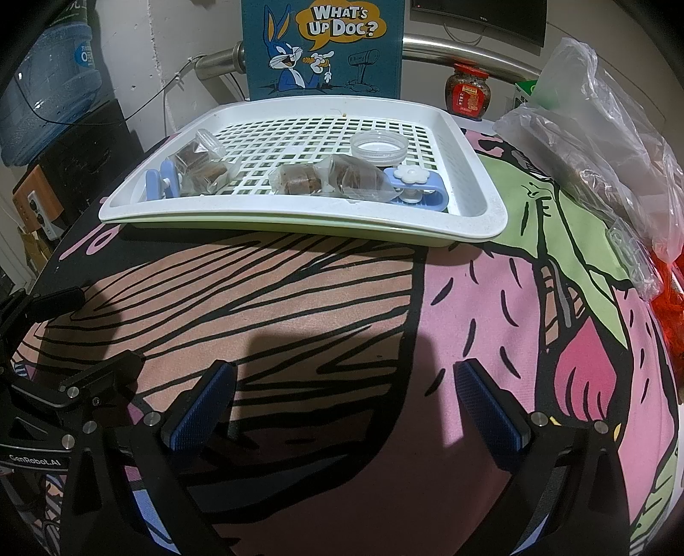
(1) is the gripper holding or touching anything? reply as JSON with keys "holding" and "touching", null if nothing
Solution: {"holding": null, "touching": null}
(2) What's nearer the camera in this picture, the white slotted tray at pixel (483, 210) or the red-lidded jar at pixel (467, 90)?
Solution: the white slotted tray
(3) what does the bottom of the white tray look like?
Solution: It's an open grid of small slots with green showing through.
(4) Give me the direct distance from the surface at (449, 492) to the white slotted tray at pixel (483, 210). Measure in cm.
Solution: 14.6 centimetres
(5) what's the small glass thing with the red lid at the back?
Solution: a jar
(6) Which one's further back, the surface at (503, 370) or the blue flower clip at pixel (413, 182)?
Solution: the blue flower clip at pixel (413, 182)
